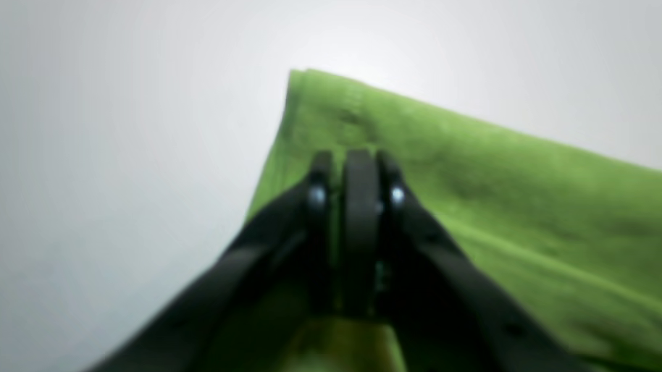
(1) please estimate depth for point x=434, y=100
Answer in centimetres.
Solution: 15.1 centimetres
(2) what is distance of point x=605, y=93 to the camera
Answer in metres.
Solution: 0.156 metres
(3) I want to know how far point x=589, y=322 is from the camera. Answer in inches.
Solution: 4.9 inches
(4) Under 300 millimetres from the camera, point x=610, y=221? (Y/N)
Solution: Y
